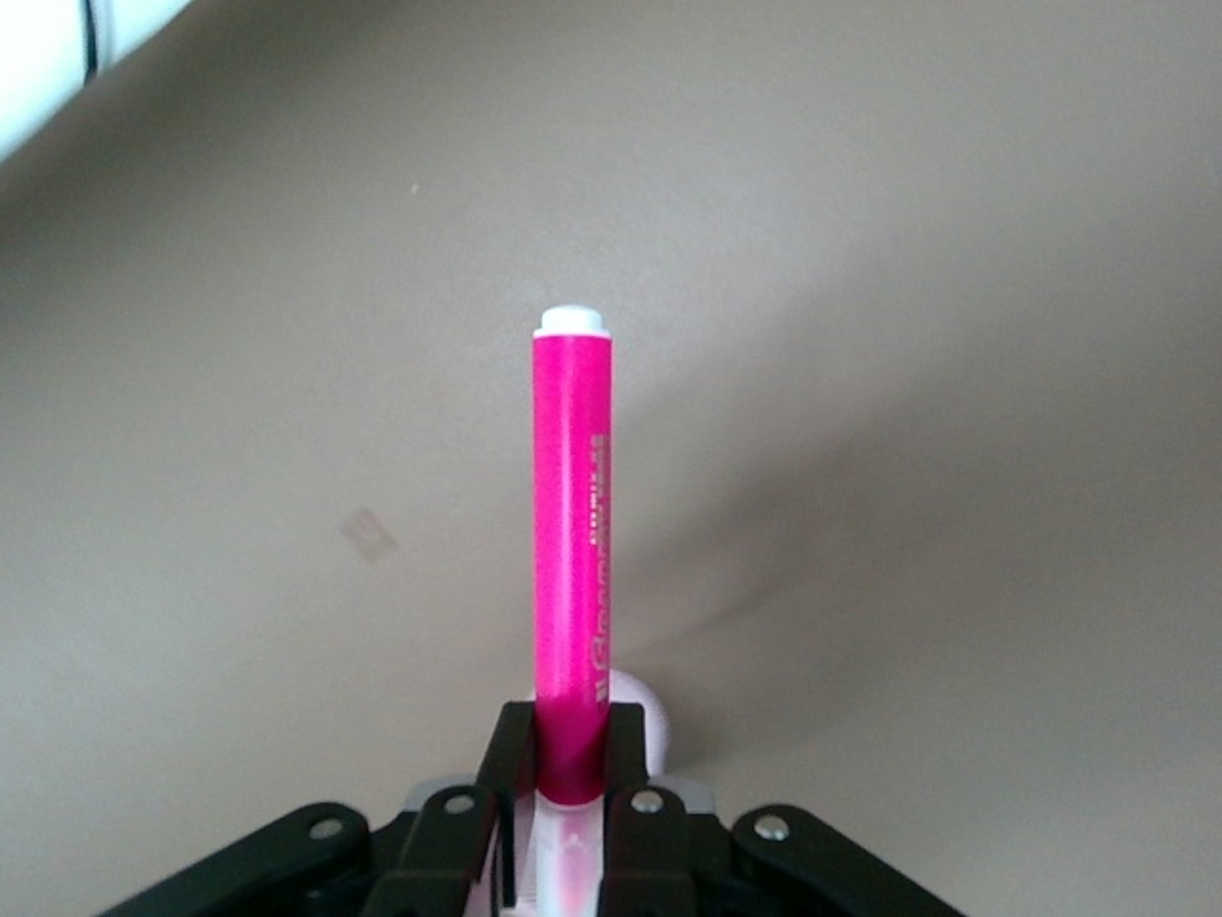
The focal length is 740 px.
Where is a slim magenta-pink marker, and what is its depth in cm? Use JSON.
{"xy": [569, 342], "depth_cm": 13.6}
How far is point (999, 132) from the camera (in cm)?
34.6
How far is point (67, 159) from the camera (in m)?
0.397
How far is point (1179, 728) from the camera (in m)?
0.390
